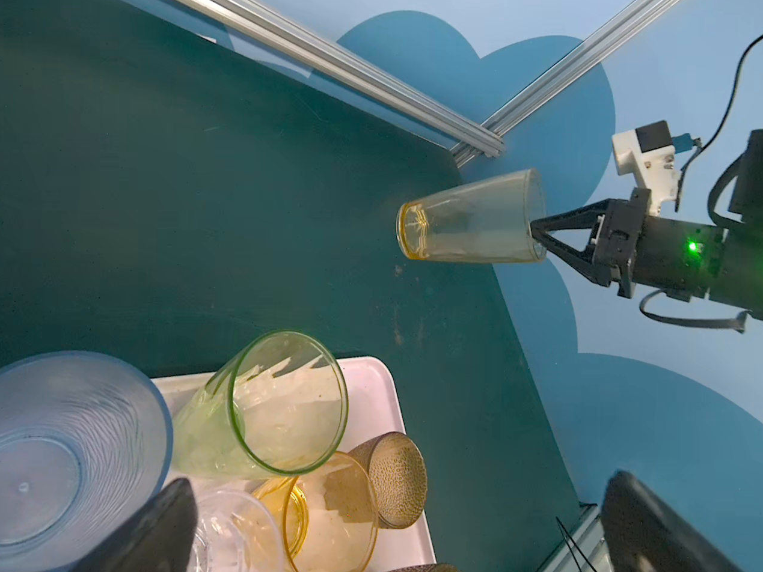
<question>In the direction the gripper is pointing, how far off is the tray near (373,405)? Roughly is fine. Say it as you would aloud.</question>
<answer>two hundred eighty-six millimetres</answer>
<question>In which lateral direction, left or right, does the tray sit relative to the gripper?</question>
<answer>left</answer>
